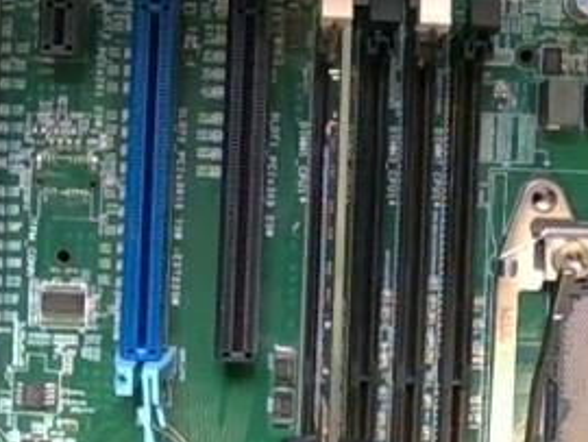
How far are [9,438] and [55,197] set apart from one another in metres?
0.055

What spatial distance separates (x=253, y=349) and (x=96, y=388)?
0.121 ft

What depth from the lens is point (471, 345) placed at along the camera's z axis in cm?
19.7

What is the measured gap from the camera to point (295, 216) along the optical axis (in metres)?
0.193

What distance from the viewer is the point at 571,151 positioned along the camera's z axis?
0.639ft

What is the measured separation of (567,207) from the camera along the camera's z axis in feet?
0.641

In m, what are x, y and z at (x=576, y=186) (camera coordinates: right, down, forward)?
(0.063, -0.008, 0.195)

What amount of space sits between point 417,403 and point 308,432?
2.5 cm

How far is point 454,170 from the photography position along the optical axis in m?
0.193

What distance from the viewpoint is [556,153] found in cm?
19.5

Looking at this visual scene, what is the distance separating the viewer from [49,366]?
0.194 m

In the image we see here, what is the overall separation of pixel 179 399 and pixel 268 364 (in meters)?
0.021

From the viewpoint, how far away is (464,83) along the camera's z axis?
190 mm

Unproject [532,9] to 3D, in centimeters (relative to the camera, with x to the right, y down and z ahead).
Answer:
(5.4, -4.8, 19.2)

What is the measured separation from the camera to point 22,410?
0.194m

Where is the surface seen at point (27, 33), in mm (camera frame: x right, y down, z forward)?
(-60, -42, 188)

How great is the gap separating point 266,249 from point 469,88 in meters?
0.058
